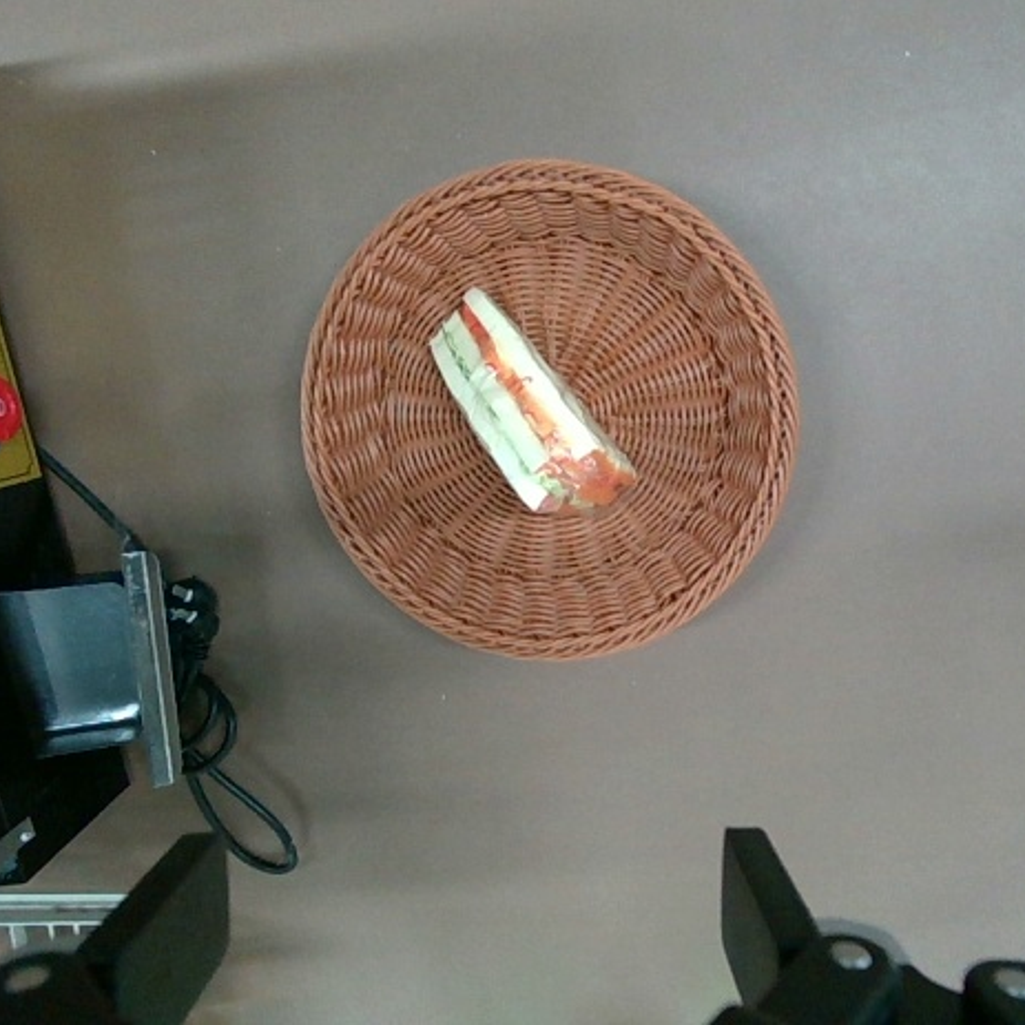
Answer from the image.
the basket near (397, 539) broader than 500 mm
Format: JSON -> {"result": false}
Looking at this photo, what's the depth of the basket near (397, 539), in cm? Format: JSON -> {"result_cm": 54.6}
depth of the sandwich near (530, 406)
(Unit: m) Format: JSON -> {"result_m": 0.454}
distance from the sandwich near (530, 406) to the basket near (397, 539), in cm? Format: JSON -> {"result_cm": 14.9}
